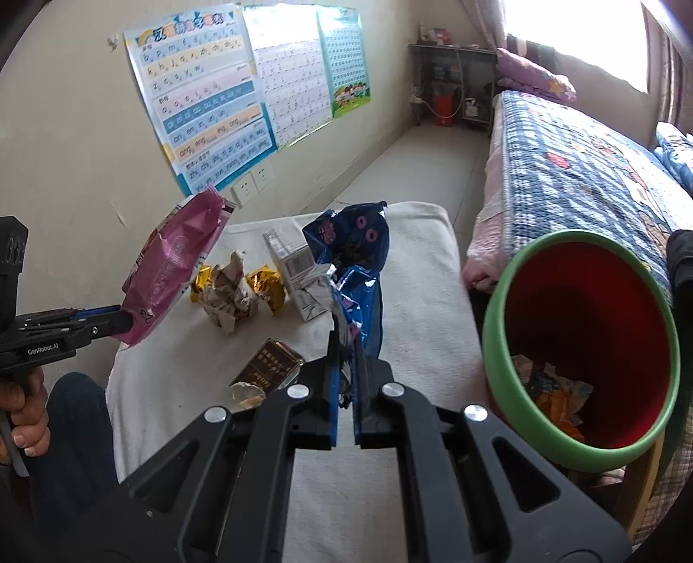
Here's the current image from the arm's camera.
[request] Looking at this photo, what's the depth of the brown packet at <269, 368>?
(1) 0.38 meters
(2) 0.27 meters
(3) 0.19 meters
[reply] 2
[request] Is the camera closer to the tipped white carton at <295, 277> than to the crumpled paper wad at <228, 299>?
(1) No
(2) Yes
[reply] 2
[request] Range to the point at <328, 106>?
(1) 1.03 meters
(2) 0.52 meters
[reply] 1
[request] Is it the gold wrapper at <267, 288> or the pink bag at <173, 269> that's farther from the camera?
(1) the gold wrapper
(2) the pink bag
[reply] 1
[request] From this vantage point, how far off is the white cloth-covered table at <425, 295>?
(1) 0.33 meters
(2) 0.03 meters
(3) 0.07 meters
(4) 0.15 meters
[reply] 1
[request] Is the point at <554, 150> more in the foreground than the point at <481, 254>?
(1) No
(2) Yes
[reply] 1
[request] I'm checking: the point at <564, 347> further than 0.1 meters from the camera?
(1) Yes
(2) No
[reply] 1
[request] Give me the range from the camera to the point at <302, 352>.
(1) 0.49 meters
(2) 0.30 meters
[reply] 2
